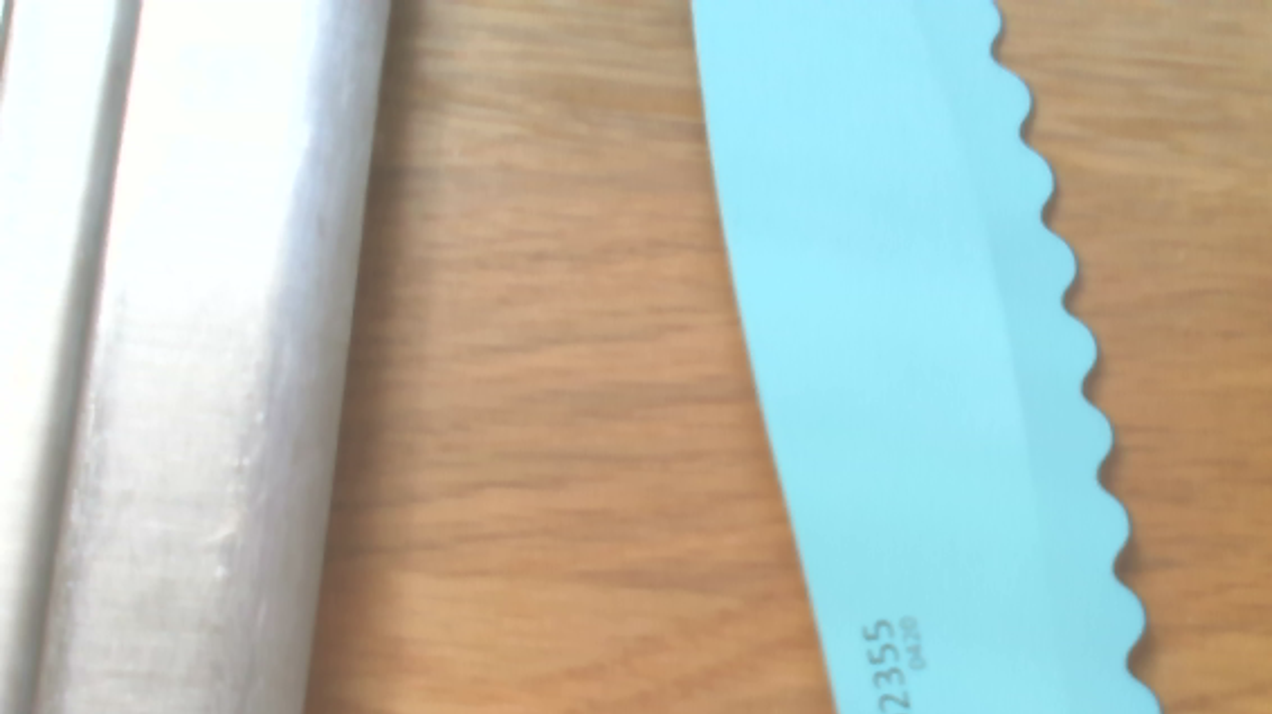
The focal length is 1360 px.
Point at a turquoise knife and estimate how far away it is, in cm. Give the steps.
Location: (922, 358)
Endpoints: (803, 565), (1117, 504)
Apparent size = √((1117 - 803)² + (565 - 504)²) = 320 px
True size ≈ 3.5 cm
Depth = focal length · true size / apparent size = 1360 · 3.5 / 320 = 14.9 cm
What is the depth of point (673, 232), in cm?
15.2
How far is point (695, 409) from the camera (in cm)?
15.0
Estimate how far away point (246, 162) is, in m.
0.140
